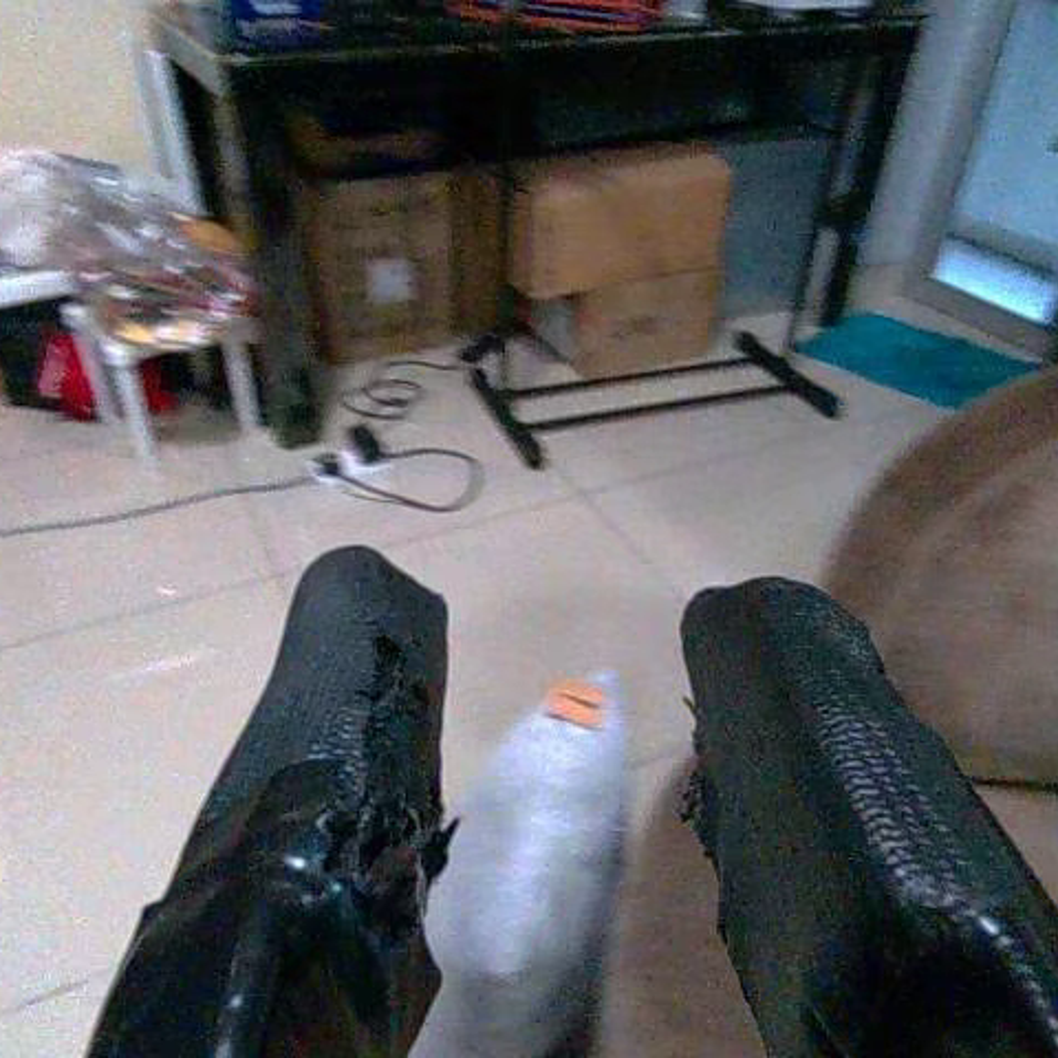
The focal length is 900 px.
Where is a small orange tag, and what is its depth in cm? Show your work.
Location: (576, 704)
Edge pixels: (547, 692), (601, 710)
Span in the image = sqrt((601 - 547)^2 + (710 - 692)^2) = 57 px
Real span: about 4.8 cm
Distance from the camera = focal length * real span / span in the image = 900 * 4.8 / 57 = 75.8 cm
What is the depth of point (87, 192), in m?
1.511
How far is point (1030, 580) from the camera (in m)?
0.584
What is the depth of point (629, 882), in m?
0.623
